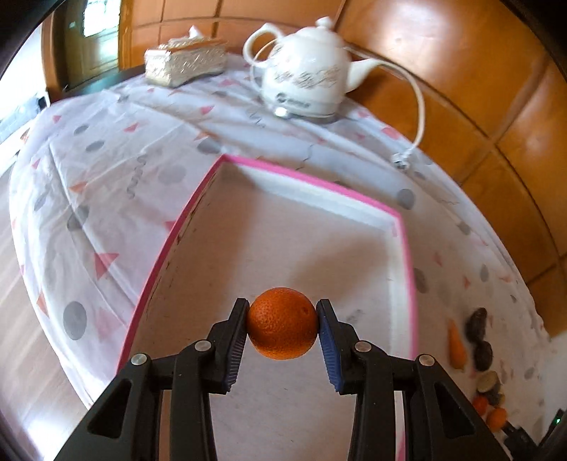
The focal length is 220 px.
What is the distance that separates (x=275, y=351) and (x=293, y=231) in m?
0.115

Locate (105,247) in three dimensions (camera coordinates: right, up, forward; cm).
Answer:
(-14.9, 0.0, 14.0)

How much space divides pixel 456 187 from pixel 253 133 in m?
0.406

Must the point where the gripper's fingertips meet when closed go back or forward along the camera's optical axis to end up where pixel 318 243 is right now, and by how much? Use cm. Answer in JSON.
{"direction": "forward", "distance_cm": 6.0}

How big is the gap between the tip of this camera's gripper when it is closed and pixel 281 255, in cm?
5.3

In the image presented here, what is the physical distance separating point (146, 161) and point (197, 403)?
24.8cm

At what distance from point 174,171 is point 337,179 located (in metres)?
0.188

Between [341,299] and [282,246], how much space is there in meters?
0.065

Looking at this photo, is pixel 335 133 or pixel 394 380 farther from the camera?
pixel 335 133

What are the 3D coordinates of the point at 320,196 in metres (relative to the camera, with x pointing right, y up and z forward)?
(0.037, 0.048, 0.204)

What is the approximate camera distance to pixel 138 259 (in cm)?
14.5

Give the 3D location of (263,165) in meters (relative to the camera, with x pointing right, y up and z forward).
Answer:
(-0.017, 0.075, 0.192)

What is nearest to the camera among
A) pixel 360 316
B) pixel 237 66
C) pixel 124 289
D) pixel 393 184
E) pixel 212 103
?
pixel 124 289

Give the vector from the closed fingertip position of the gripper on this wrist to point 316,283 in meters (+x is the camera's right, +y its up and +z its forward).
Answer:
(0.028, 0.006, 0.039)

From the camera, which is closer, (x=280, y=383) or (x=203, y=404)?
(x=203, y=404)

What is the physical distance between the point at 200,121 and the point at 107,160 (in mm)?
140

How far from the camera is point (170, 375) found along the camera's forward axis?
0.060 m

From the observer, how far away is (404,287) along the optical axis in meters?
0.164

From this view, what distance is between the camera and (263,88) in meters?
0.305

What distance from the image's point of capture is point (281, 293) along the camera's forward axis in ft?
0.350

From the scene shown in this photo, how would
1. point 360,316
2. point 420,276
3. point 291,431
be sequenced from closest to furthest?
point 291,431, point 360,316, point 420,276

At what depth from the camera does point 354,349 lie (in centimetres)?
7.2

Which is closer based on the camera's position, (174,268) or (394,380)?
(394,380)

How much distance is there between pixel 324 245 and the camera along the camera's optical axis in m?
0.190

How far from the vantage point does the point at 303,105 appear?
29.8 centimetres

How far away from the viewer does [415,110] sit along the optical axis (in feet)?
1.002

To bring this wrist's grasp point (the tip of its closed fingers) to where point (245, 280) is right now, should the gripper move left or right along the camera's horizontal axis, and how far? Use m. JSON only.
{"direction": "left", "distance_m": 0.027}
